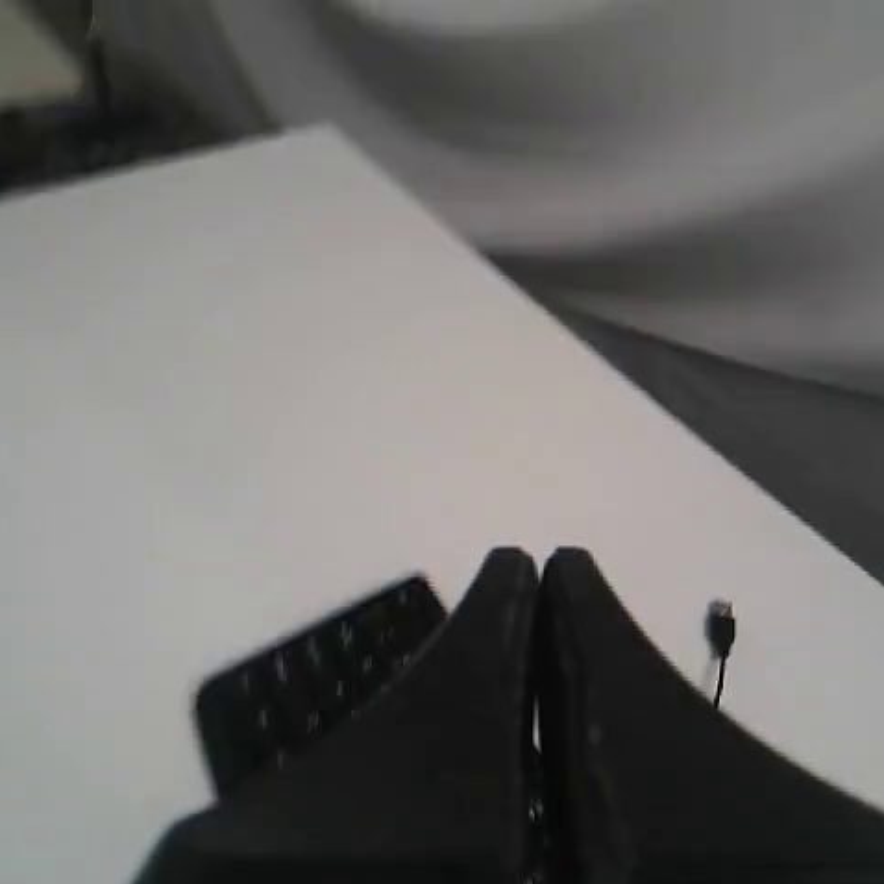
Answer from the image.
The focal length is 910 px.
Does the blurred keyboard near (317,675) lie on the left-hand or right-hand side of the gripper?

Left

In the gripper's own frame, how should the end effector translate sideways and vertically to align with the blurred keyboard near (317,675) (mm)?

Left 113 mm / down 239 mm

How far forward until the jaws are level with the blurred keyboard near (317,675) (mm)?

319 mm

